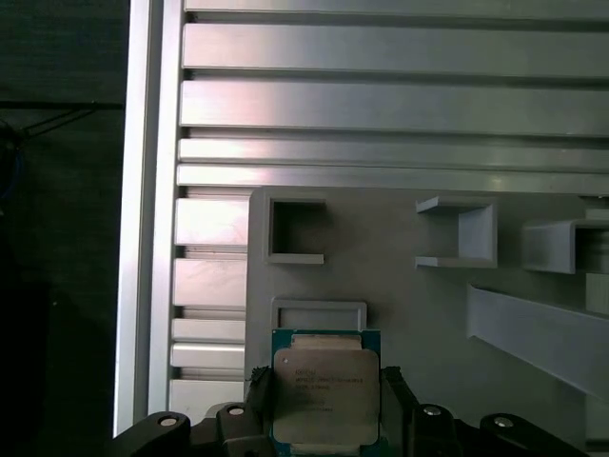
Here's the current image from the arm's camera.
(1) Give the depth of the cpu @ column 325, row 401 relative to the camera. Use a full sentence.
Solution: The camera sees the cpu @ column 325, row 401 at a depth of 0.15 meters.
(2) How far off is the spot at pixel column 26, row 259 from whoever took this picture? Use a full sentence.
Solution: Relative to the camera, the spot at pixel column 26, row 259 sits at a depth of 1.10 meters.
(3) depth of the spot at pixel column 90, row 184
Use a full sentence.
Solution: By my estimate, the spot at pixel column 90, row 184 is 1.11 meters from the camera.
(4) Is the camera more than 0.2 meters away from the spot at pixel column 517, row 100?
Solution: yes
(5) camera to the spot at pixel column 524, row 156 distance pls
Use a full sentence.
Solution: The distance from the camera to the spot at pixel column 524, row 156 comes out to 0.25 meters.
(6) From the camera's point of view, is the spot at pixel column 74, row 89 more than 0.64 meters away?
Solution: yes
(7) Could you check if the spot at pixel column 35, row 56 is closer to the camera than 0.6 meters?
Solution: no
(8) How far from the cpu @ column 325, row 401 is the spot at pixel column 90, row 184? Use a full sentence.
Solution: The spot at pixel column 90, row 184 and the cpu @ column 325, row 401 are 1.17 meters apart.
